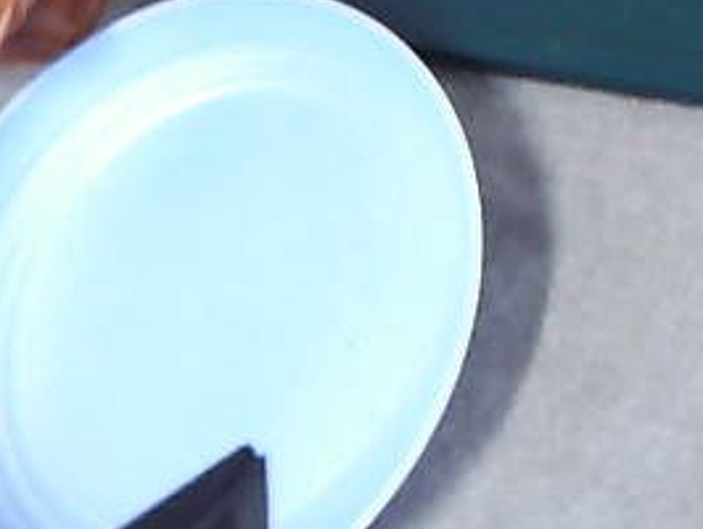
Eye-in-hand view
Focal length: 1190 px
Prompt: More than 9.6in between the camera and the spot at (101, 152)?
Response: Yes

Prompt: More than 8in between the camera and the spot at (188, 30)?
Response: Yes

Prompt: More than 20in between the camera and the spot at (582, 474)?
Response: No

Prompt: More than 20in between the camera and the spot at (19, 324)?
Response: No

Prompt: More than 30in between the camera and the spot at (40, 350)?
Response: No

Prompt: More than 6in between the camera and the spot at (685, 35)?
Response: Yes

